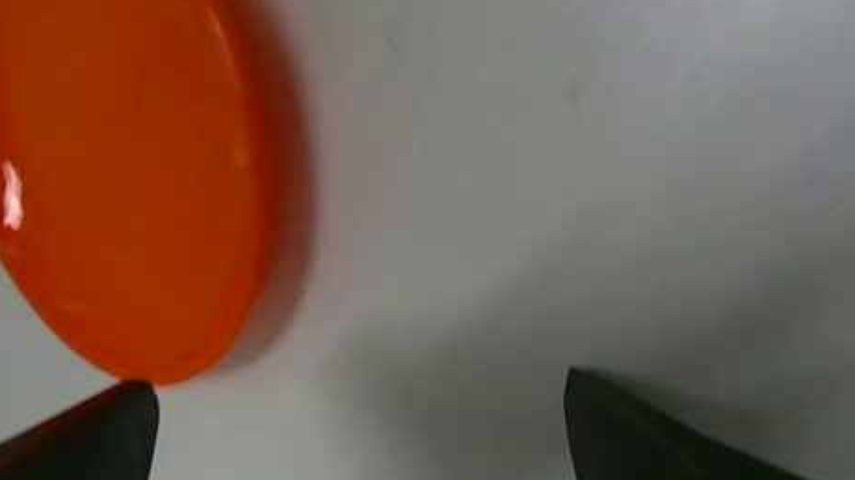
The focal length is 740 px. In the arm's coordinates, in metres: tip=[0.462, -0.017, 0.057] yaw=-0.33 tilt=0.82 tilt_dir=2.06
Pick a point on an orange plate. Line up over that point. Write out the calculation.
Orange plate: at (95, 179)
Spot straight below the gripper: (437, 345)
Error right in the picture ≈ -0.121 m
Error up in the picture ≈ 0.026 m
Picture right, in the arm's axes = (cos(yaw), sin(yaw)) = (cos(-0.33), sin(-0.33)) = (0.946, -0.324)
Picture up, in the arm's axes = (-sin(yaw), cos(yaw)) = (0.324, 0.946)
Move = error right × picture right + error up × picture up = -0.121 × (0.946, -0.324) + 0.026 × (0.324, 0.946) = (-0.106, 0.064) m
New position = tip + move = (0.462, -0.017) + (-0.106, 0.064) = (0.356, 0.047) m
Length of the move = √((-0.106)² + 0.064²) = 0.124 m
Lined up before moving (within 0.02 m)? 0.124 ≥ 0.02, so no
